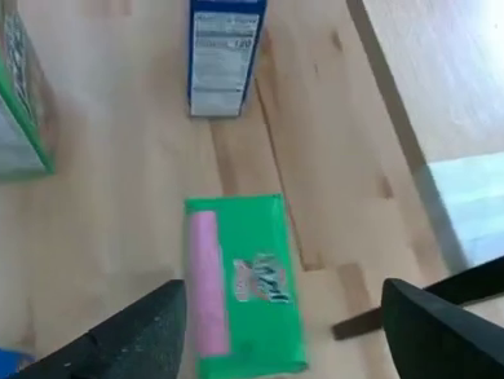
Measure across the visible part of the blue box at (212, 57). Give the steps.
Physical span ≈ 4.0 cm
Edges: (189, 57), (254, 59)
Apparent span = √((254 − 189)² + (59 − 57)²) = 65 px
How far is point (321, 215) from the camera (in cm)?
30.6
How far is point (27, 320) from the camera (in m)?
0.26
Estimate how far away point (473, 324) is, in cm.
7.9
